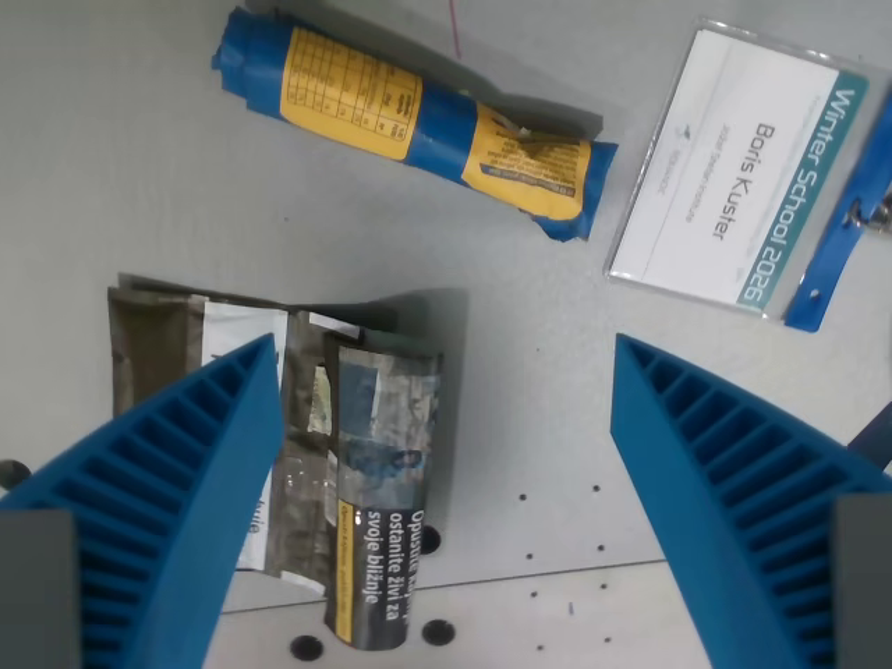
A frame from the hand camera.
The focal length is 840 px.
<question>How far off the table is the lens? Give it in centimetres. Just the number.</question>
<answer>34.3</answer>
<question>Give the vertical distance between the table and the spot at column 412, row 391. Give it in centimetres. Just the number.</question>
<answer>3.0</answer>
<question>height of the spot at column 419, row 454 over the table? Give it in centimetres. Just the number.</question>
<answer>3.3</answer>
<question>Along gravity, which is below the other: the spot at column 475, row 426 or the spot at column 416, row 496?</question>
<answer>spot at column 475, row 426</answer>
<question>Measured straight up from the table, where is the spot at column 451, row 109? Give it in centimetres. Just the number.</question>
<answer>2.8</answer>
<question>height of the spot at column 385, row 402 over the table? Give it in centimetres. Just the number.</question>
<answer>3.0</answer>
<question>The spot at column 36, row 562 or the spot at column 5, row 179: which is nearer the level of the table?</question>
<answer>spot at column 5, row 179</answer>
